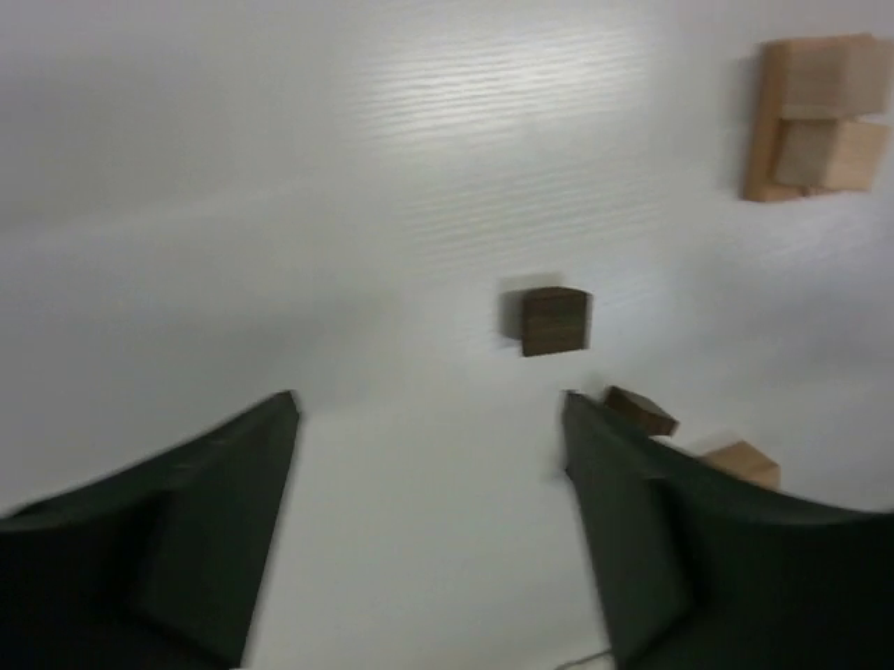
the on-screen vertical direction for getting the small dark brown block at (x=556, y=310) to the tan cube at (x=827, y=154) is up
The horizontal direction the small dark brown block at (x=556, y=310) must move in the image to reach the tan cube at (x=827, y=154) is right.
